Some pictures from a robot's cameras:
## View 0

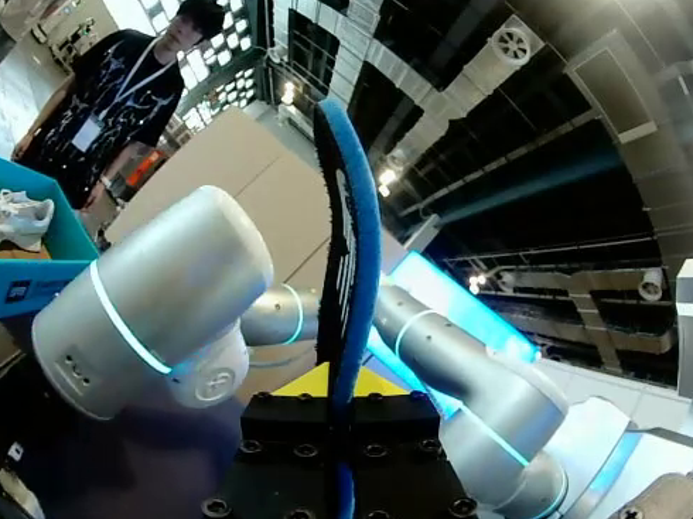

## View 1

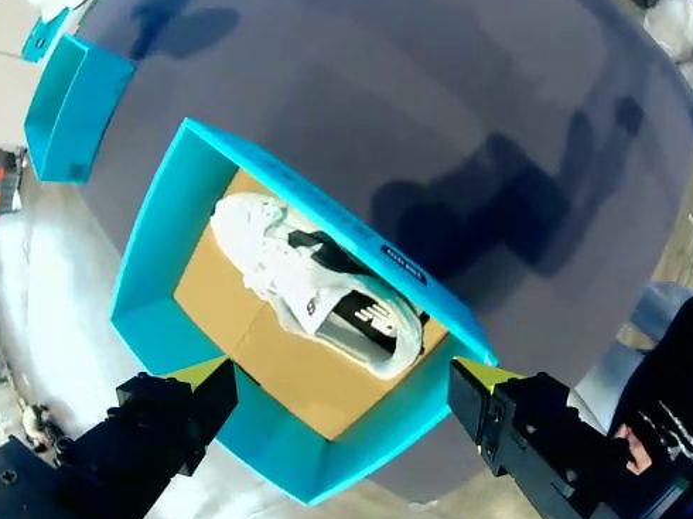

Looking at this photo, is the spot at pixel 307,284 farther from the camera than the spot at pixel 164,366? No.
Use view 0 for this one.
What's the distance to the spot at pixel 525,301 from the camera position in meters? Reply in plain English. Its depth is about 7.04 m.
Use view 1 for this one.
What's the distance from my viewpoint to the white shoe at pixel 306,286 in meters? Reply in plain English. Roughly 0.27 m from the viewpoint.
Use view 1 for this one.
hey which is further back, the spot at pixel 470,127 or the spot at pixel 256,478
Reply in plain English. The spot at pixel 256,478 lies farther out.
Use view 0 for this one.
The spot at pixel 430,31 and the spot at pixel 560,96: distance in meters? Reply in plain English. That's roughly 2.34 m.
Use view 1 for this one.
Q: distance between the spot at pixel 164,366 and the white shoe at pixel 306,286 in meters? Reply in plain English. Just about 0.24 m.
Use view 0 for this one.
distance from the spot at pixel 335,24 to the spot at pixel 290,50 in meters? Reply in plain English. Around 2.15 m.
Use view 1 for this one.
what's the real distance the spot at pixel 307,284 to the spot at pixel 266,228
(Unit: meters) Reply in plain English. About 0.08 m.
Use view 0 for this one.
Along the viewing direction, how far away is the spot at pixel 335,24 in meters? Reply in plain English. 4.54 m from the camera.
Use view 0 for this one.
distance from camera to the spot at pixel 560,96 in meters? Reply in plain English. I'd say 3.11 m.
